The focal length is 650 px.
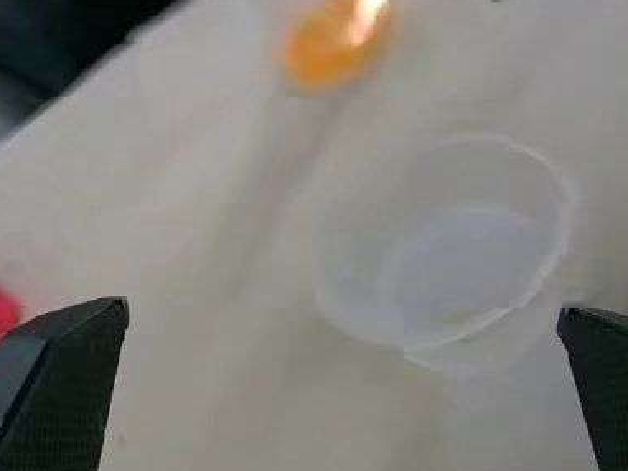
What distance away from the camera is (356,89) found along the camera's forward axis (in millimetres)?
500

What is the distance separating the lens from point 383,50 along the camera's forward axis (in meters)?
0.515

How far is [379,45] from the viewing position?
0.521 m

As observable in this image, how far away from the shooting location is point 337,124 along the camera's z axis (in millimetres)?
485

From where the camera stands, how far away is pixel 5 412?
61 mm
